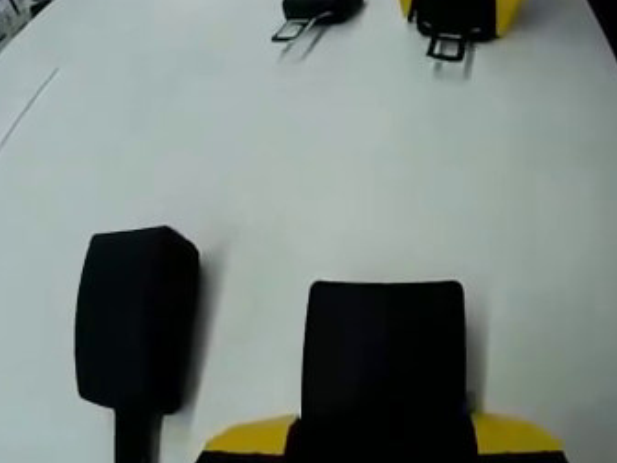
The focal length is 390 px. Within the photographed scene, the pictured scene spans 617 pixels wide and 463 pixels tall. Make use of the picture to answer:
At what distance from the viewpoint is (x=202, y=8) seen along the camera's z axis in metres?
0.321

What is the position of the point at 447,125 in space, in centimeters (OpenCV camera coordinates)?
(6.8, -5.3, 18.0)

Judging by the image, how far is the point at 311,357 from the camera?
108 millimetres

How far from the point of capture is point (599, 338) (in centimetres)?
11.4

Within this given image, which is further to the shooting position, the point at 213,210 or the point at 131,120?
the point at 131,120

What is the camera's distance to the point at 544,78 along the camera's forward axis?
182mm

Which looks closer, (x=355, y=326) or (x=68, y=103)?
(x=355, y=326)

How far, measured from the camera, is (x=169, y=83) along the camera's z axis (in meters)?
0.260

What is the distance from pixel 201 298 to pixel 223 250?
24 mm

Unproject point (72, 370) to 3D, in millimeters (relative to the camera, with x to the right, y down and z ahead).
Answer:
(-125, 70, 166)

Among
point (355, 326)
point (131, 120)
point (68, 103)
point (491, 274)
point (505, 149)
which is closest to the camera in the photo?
point (355, 326)

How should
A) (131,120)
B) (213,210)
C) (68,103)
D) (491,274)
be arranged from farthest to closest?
1. (68,103)
2. (131,120)
3. (213,210)
4. (491,274)

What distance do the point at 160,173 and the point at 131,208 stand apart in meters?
0.026

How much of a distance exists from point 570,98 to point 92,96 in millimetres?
360

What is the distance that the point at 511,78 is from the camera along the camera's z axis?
0.187m

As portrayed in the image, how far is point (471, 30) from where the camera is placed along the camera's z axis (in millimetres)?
204

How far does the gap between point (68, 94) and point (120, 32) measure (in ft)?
0.322

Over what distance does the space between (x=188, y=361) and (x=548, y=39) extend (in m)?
0.279

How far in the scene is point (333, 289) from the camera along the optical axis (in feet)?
0.374

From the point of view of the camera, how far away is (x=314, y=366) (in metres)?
0.107

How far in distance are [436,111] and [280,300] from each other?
0.122 meters

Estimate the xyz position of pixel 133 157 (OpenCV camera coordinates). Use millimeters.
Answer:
(-113, -46, 228)

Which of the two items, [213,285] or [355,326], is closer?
[355,326]
